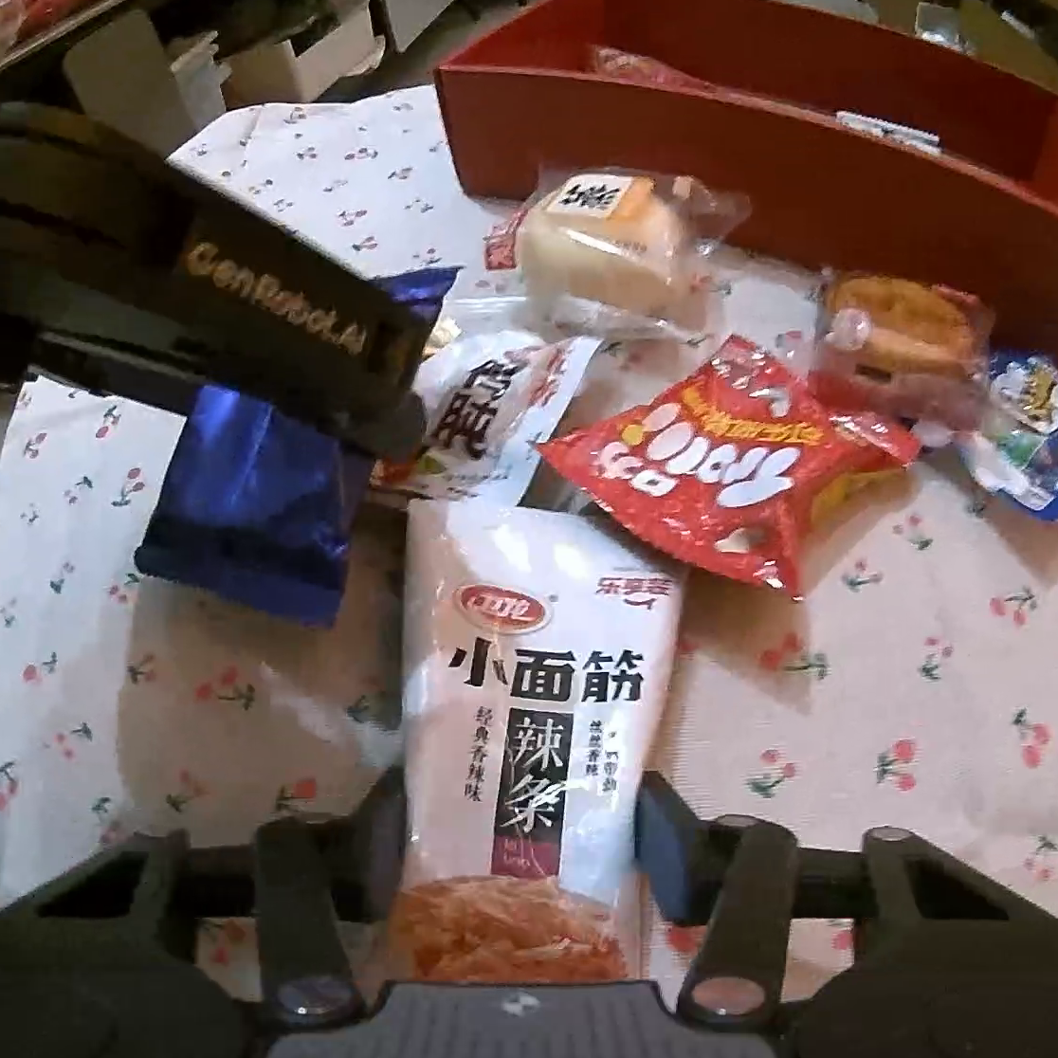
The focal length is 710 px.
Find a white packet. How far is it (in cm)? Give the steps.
Position in the image: (541, 619)
Edge pixels: (405, 738), (647, 750)
Size in pixels = √((647 − 405)² + (750 − 738)²) = 242 px
Actual size ≈ 4.7 cm
Depth = focal length × actual size ÷ size in pixels = 710 × 4.7 ÷ 242 = 13.8 cm
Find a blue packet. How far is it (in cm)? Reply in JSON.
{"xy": [263, 495], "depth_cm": 16.3}
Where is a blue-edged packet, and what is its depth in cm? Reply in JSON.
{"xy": [1042, 448], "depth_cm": 17.4}
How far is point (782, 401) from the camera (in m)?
0.189
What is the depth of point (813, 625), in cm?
17.9
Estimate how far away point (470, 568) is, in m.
0.159
